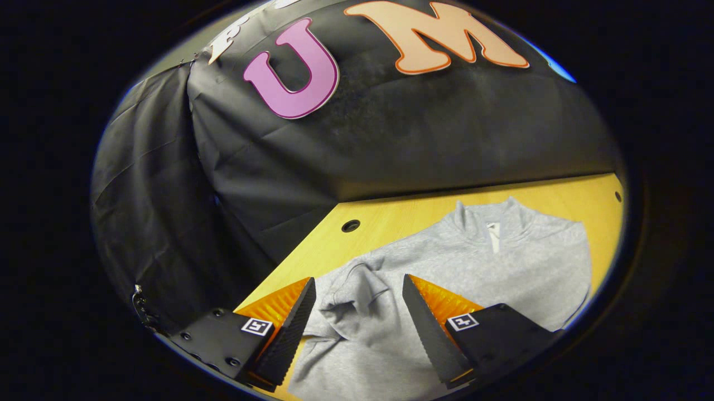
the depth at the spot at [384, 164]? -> 16.4 inches
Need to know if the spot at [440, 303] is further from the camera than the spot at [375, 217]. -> no
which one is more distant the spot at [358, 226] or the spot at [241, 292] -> the spot at [241, 292]
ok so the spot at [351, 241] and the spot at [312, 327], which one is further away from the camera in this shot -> the spot at [351, 241]
